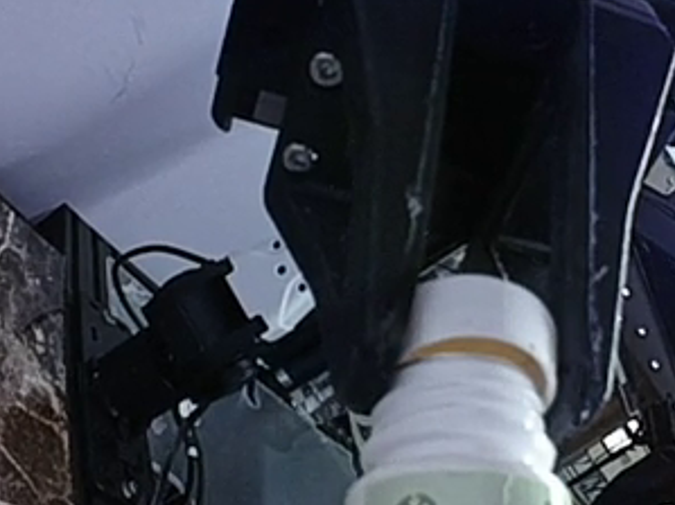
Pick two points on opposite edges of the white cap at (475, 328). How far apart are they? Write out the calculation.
Actual size ≈ 2.0 cm
Opposite edges: (413, 310), (554, 351)
Size in the image = √((554 − 413)² + (351 − 310)²) = 147 px
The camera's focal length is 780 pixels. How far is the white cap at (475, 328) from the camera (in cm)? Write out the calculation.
Depth = focal length × actual size / size in the image = 780 × 2.0 / 147 = 10.6 cm
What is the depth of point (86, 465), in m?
0.465
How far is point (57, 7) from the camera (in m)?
0.577
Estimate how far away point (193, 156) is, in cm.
71.8
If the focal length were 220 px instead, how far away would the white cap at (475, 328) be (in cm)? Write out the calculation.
Depth = focal length × actual size / size in the image = 220 × 2.0 / 147 = 3.0 cm
